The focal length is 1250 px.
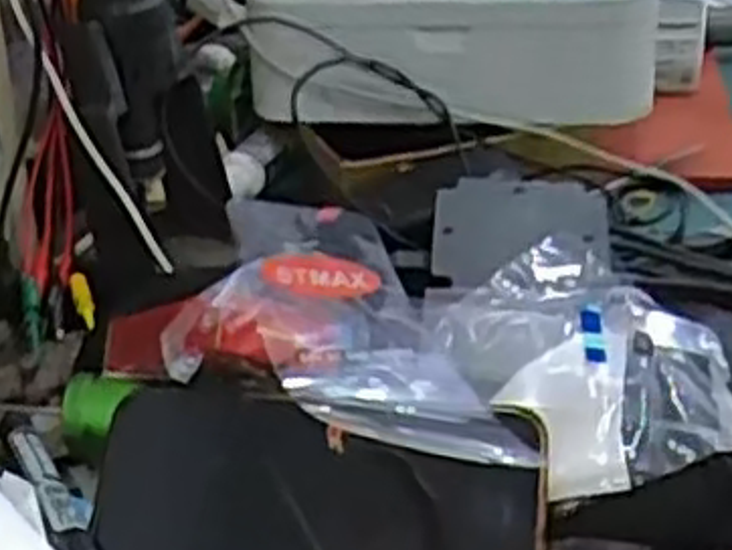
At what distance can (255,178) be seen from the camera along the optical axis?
2.413ft

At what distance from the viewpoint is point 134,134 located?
621mm

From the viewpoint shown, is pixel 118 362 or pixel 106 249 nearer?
pixel 118 362

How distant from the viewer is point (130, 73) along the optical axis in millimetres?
598

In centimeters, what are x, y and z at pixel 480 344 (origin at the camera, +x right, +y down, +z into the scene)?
(4.5, 2.8, 49.6)

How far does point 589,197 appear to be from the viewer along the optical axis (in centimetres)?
60.1

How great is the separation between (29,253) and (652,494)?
31.9cm

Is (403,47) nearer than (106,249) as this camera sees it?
No

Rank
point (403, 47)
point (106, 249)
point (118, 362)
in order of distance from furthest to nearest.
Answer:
1. point (403, 47)
2. point (106, 249)
3. point (118, 362)

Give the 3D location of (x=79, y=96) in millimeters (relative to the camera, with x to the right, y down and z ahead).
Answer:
(-135, -84, 586)

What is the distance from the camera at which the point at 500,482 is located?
0.435 metres

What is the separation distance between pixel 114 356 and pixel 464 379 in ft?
0.484

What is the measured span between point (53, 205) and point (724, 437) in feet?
1.114

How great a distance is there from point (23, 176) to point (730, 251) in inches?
13.88

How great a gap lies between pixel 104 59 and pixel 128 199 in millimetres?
66

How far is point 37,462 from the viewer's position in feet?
1.576

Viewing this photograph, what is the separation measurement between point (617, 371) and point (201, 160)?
257 millimetres

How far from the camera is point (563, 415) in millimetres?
457

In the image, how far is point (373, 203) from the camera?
64.7 cm

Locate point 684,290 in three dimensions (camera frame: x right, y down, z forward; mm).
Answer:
(141, 7, 565)

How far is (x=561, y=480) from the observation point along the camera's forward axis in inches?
17.69

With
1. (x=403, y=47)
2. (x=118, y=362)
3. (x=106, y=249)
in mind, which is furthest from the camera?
(x=403, y=47)
